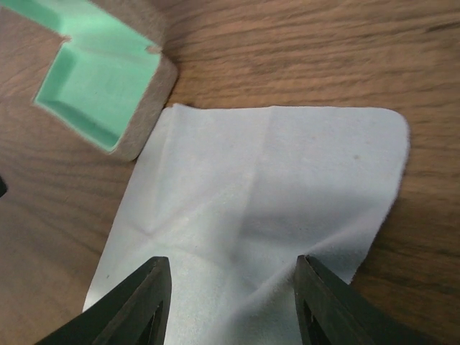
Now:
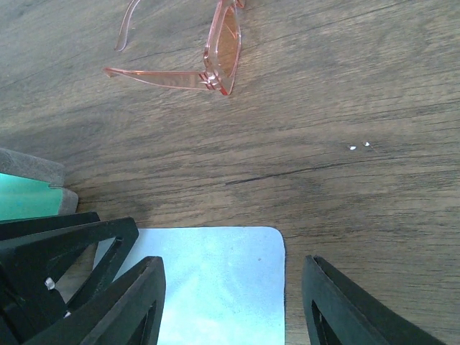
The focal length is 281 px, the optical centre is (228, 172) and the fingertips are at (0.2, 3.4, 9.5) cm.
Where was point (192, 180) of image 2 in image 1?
[355, 27]
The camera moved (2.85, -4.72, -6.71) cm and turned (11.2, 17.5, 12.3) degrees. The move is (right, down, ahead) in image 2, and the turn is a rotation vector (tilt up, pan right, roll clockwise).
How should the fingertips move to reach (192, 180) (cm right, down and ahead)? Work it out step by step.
Match in image 1: (355, 27)
Lens distortion: small
With the camera's turn undone = (355, 27) rotated by (-11.2, -17.5, -12.3) degrees = (233, 86)
Disparity in y = 86 - 180 = -94 px
Pixels from centre = 86 - 172 = -86 px
Depth = (focal length · move down - pixels from centre · move ahead) / disparity = (281 · (-4.72) - (-86) · (-6.71)) / (-94) = (-1326.32 - 577.06) / (-94) = -1903.38 / (-94) = 20.2 cm
Right of the camera = (x - centre x) · depth / focal length = (192 - 228) · 20.2 / 281 = -2.6 cm
Down from the camera = (y - centre y) · depth / focal length = (180 - 172) · 20.2 / 281 = 0.6 cm
Offset = (right, down, depth) - fingertips = (-2.6, 0.6, 20.2) - (0.2, 3.4, 9.5) = (-2.8, -2.8, 10.7) cm
Between the fingers? no
